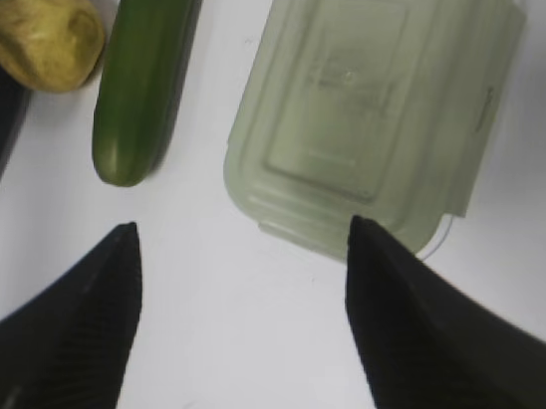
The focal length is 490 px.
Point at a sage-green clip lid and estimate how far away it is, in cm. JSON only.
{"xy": [375, 92], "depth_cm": 20.0}
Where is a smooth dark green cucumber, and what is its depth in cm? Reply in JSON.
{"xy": [146, 55], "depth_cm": 28.8}
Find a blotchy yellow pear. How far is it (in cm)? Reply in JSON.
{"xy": [31, 36], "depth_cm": 30.1}
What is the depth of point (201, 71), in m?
0.313
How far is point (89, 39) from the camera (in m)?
0.317
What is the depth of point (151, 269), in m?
0.307
